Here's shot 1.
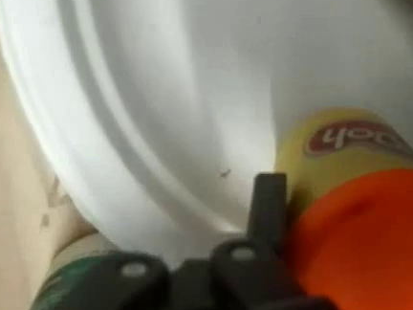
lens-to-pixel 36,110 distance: 0.173 m
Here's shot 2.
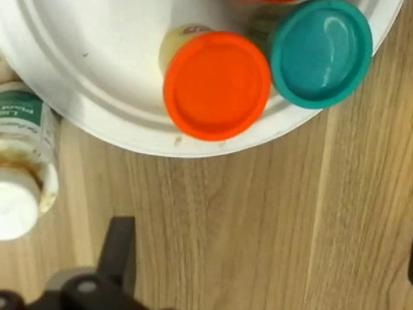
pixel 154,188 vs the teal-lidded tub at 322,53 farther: Pixel 154,188
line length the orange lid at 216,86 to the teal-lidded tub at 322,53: 0.052 m
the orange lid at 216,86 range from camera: 0.235 m
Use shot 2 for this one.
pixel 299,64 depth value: 0.243 m
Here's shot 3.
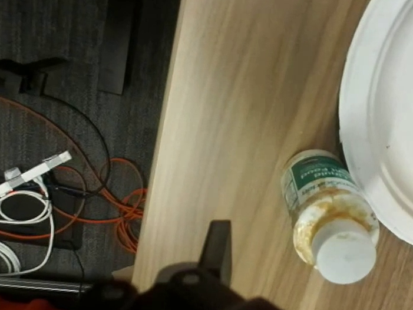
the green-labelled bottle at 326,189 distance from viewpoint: 0.201 m
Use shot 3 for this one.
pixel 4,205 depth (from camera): 1.488 m
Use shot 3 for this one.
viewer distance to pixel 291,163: 0.257 m
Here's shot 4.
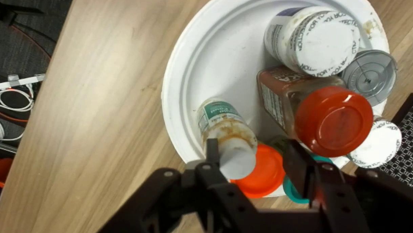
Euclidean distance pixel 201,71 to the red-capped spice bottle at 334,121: 0.129 m
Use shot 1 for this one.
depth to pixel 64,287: 0.181 m
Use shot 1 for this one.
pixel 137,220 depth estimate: 0.183 m
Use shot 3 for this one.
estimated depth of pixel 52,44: 1.326 m
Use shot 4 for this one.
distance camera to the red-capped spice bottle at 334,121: 0.147 m
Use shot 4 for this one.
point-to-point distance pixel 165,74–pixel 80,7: 0.091 m
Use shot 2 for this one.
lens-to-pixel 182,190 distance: 0.321 m
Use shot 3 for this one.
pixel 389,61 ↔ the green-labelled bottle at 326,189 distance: 0.092 m
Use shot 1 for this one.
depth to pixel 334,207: 0.138 m
